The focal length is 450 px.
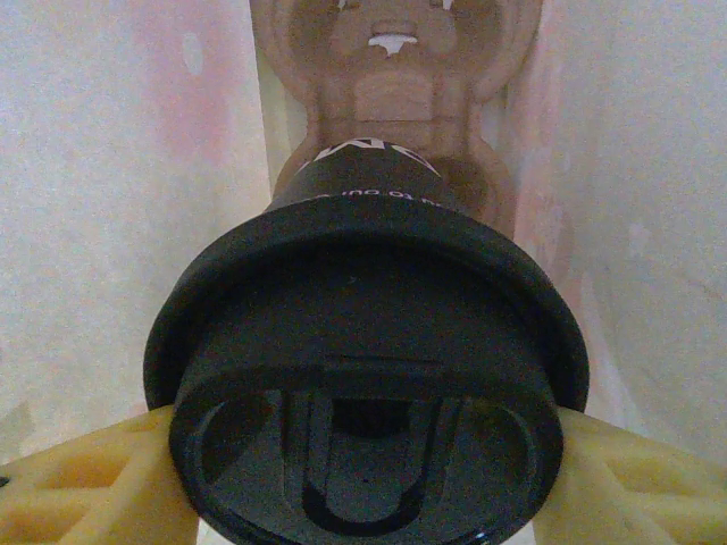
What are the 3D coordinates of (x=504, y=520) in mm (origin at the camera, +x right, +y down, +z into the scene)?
(28, 48, 85)

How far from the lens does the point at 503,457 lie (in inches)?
3.03

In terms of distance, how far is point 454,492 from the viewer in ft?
0.268

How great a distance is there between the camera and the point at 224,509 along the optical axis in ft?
0.269

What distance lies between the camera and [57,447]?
0.239 ft

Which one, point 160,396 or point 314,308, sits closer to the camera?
point 314,308

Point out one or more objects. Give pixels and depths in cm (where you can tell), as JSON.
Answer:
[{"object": "takeout coffee", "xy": [364, 340], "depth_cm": 6.2}, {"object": "brown pulp insert", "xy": [392, 68]}]

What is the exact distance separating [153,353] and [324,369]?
4.1 centimetres

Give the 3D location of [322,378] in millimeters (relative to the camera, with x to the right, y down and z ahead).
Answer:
(-5, 15, 61)

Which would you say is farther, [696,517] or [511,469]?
[511,469]

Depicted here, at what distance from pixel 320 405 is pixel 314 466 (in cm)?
1.5

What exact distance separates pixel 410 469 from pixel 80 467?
0.181 feet

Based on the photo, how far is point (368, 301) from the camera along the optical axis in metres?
0.067

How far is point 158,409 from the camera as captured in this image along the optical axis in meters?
0.088

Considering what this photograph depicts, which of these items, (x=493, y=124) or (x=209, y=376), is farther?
(x=493, y=124)

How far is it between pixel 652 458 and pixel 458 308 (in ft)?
0.132

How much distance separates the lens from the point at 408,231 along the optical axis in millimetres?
71

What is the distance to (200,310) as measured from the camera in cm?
8.0
